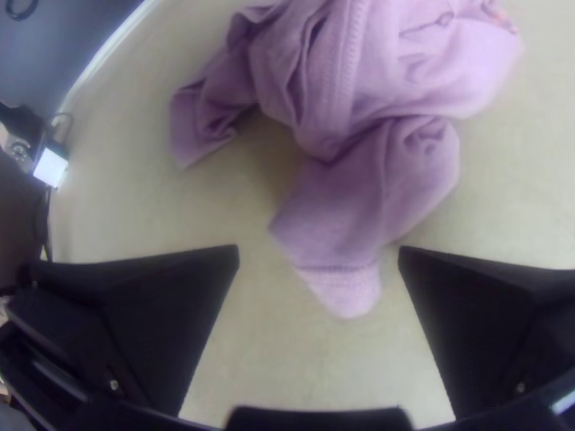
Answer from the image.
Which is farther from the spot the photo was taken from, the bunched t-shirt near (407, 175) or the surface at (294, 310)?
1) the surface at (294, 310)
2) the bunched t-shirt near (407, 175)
1) the surface at (294, 310)
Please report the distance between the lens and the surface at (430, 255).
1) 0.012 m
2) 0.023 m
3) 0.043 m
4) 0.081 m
4) 0.081 m
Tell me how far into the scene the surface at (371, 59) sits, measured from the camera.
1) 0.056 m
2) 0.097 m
2) 0.097 m
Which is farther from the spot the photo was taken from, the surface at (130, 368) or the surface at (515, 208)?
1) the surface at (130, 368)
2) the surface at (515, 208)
2) the surface at (515, 208)
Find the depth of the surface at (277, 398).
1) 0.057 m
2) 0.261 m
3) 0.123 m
3) 0.123 m
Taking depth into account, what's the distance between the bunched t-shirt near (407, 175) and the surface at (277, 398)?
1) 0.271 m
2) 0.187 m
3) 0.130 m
3) 0.130 m
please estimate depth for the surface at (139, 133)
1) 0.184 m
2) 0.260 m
2) 0.260 m
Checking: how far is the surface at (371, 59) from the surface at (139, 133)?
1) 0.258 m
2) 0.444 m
1) 0.258 m
